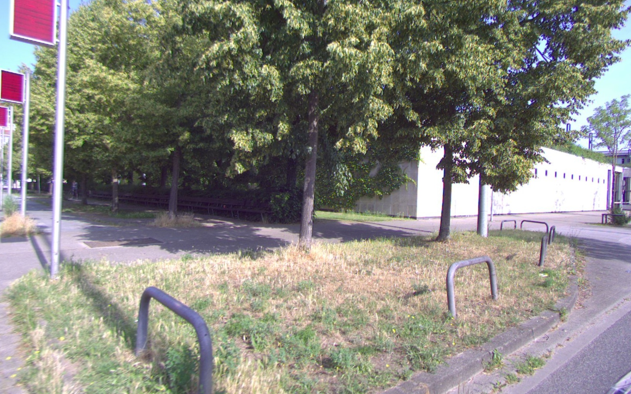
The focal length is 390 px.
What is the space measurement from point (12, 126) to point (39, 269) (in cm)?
1120

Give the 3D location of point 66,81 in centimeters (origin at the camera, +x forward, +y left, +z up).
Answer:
(564, 364, 163)

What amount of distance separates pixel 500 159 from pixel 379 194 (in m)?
14.4

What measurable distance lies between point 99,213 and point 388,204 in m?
14.9

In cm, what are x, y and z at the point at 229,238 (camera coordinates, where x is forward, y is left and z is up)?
(1055, 234, -107)

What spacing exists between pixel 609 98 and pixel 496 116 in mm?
18958

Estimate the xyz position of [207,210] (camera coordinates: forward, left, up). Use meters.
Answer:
(19.83, 5.49, -0.65)

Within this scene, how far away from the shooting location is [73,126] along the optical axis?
689 inches

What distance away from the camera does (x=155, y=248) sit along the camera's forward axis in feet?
28.0

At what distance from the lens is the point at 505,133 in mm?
9162

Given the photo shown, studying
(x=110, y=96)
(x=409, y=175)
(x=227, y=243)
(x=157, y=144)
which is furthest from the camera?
(x=409, y=175)

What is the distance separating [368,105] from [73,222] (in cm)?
1179

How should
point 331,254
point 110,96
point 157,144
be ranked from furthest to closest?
point 157,144, point 110,96, point 331,254

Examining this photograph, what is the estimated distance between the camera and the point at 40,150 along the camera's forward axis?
21.2 meters

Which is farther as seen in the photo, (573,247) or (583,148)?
(583,148)

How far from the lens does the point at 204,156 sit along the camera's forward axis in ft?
42.4

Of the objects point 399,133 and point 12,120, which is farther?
point 12,120

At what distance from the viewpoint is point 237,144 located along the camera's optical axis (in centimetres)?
617

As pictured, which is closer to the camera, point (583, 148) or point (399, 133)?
point (399, 133)

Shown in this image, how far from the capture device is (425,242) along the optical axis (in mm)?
10568

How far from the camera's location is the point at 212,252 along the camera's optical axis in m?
8.04

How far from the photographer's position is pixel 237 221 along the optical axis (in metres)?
14.6

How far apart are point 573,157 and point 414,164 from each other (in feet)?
85.0
